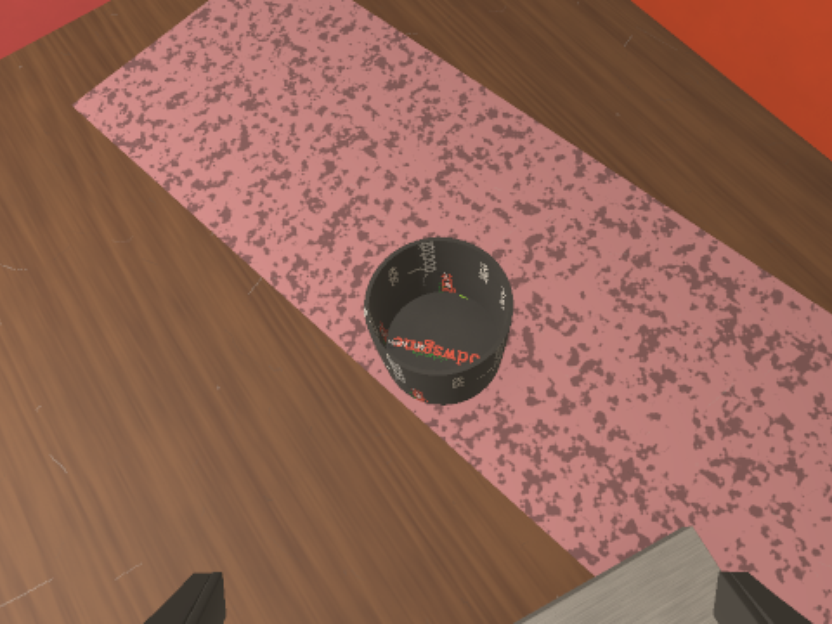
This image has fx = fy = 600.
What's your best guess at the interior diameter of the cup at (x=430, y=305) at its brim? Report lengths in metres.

0.077

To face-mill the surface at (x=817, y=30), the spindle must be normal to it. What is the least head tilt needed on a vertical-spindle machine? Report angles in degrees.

90

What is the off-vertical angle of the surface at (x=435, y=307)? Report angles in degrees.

90

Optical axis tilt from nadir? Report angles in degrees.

22

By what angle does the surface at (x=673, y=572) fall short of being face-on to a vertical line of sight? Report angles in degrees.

0

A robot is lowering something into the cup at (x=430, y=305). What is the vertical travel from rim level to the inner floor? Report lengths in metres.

0.069

